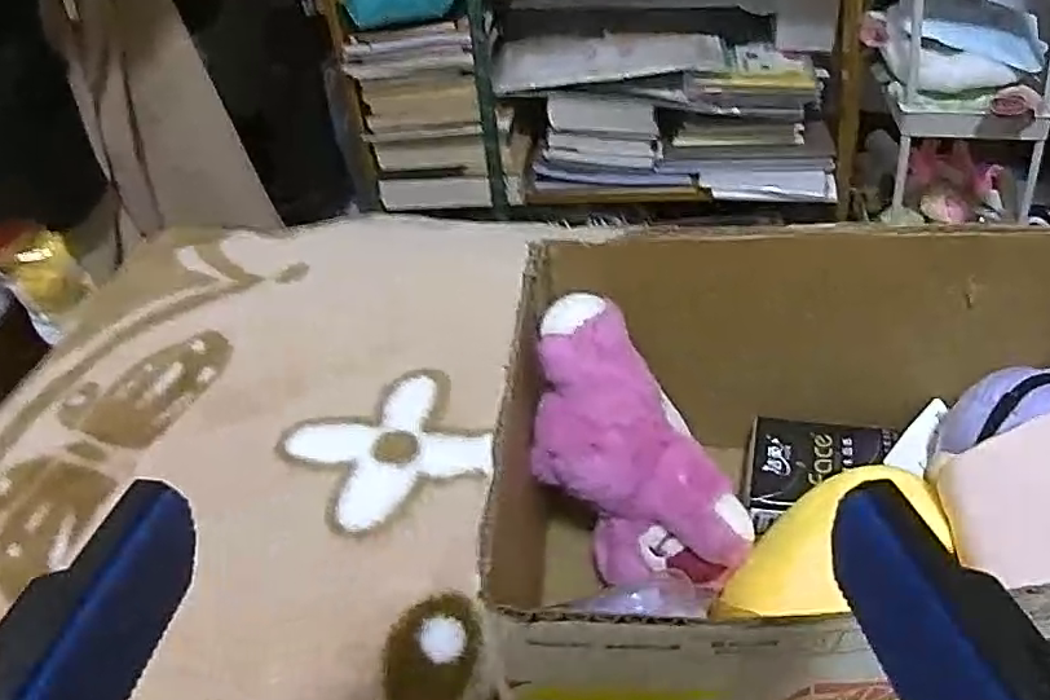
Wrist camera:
To widen the gap between the yellow plush near 786,577 and the pink plush near 614,443 by nudging only the pink plush near 614,443, which side of the pink plush near 614,443 do you touch, right or left, in the camera's view?
=> right
If the pink plush near 614,443 and the yellow plush near 786,577 were accidentally swapped, on which side of the pink plush near 614,443 would the yellow plush near 786,577 then be, right or left?
=> left
